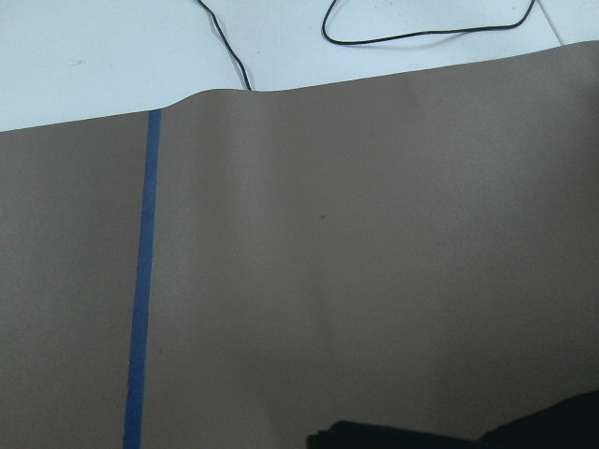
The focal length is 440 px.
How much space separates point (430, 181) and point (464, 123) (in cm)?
5.6

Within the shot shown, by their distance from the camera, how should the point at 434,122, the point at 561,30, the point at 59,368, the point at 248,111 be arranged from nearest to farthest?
1. the point at 59,368
2. the point at 434,122
3. the point at 248,111
4. the point at 561,30

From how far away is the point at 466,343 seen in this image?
0.799 feet

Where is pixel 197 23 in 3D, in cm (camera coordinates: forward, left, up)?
(55.3, 13.1, 25.8)

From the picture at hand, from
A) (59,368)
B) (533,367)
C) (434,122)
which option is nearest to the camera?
(533,367)

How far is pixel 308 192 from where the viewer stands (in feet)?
0.984

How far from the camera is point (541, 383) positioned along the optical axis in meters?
0.229

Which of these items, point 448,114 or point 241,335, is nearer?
point 241,335

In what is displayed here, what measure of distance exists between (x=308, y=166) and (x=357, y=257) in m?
0.077

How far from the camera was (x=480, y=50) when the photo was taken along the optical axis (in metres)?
0.488

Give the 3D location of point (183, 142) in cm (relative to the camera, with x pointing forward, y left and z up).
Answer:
(33.0, 8.8, 6.4)

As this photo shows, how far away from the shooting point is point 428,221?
281mm

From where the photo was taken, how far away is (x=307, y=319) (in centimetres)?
26.0

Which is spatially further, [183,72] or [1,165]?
[183,72]

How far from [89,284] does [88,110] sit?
0.962ft

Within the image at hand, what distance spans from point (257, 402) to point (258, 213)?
0.120 metres

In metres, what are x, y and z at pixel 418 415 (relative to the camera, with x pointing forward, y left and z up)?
(0.230, -0.063, -0.100)

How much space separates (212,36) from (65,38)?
197 mm

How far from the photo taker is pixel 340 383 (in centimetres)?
24.2

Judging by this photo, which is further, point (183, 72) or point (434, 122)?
point (183, 72)

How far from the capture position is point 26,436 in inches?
9.71

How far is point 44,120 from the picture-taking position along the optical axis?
49.8 cm

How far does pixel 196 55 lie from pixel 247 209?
0.313 m
